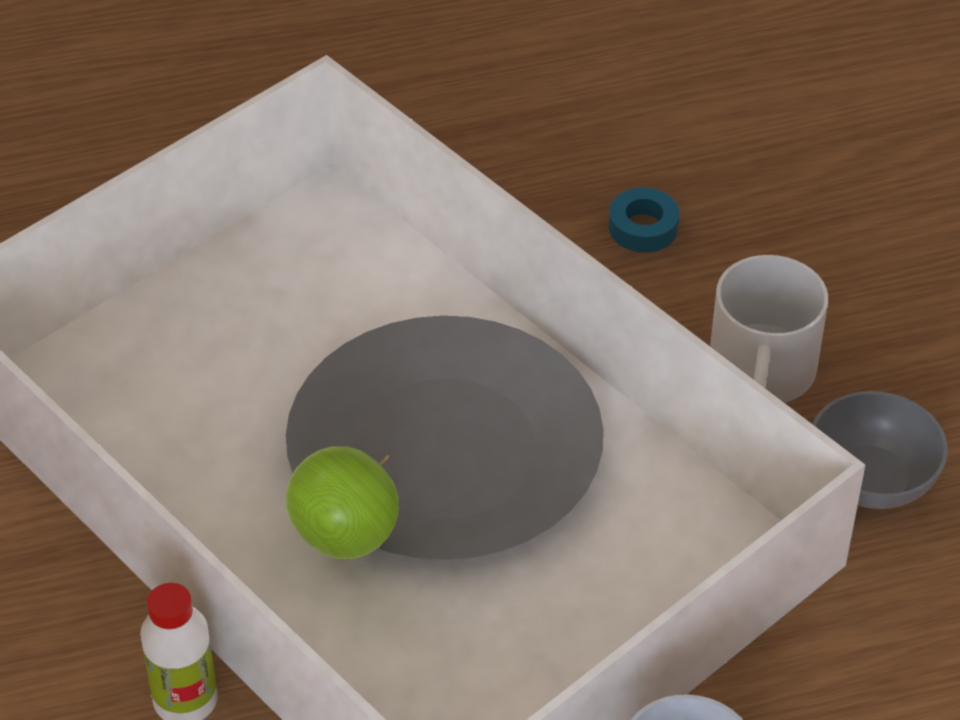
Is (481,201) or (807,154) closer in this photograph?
(481,201)

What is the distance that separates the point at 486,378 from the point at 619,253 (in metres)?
0.187

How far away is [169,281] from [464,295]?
24.7cm

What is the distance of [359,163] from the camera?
2013mm

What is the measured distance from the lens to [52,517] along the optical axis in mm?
1795

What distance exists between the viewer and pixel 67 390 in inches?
73.91

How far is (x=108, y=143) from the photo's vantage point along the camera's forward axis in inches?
81.64

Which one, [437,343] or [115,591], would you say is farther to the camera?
[437,343]

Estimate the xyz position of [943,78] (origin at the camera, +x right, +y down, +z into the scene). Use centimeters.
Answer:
(42.1, -25.6, 213.3)

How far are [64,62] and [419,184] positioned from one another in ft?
1.322

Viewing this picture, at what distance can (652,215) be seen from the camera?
6.603 feet

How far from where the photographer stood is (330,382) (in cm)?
186.1

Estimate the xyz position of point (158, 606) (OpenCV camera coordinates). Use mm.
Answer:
(-219, 168, 1595)

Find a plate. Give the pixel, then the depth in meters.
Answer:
(457, 430), 1.845 meters

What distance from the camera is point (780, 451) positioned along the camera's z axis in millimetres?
1741

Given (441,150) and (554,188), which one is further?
(554,188)

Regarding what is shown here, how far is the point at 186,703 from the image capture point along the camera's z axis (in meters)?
1.652

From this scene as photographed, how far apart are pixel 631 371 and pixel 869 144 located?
14.87 inches
